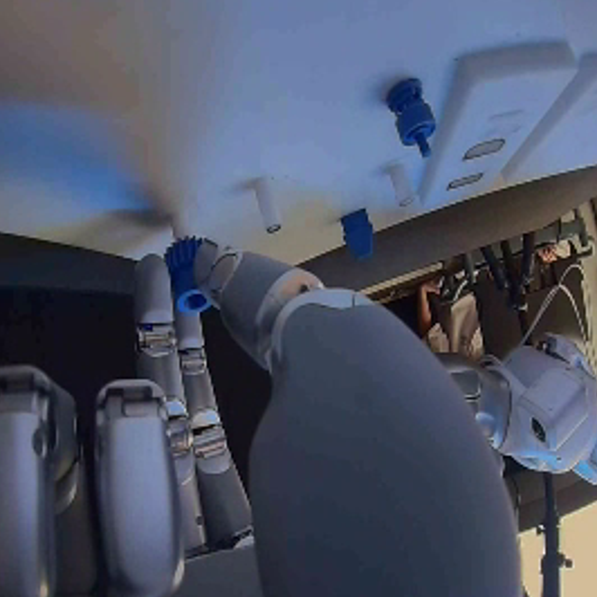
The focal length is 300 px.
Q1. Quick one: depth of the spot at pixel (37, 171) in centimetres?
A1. About 7.1 centimeters

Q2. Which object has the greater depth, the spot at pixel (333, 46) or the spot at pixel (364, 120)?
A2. The spot at pixel (364, 120)

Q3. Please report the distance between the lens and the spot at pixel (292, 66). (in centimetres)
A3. About 8.4 centimeters

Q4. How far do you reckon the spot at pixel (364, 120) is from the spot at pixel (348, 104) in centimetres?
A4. About 1.4 centimeters

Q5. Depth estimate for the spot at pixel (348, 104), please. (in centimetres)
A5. About 10.7 centimeters

